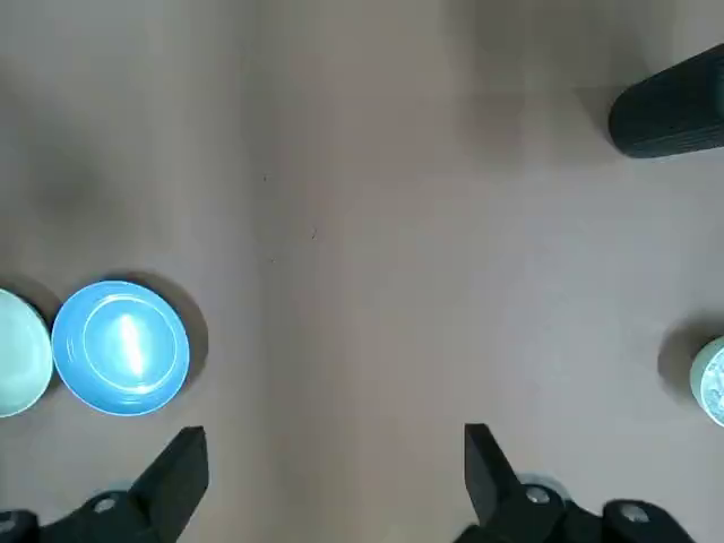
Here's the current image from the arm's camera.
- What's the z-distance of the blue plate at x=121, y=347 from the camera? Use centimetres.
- Looks like 63.8 cm.
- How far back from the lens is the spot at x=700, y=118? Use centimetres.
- It's 39.3 cm away.
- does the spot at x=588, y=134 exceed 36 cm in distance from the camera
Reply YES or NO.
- YES
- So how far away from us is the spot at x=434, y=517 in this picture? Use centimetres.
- I'd say 66.5 cm.
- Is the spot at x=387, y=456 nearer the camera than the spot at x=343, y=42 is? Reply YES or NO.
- NO
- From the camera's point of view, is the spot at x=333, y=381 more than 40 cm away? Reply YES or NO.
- YES
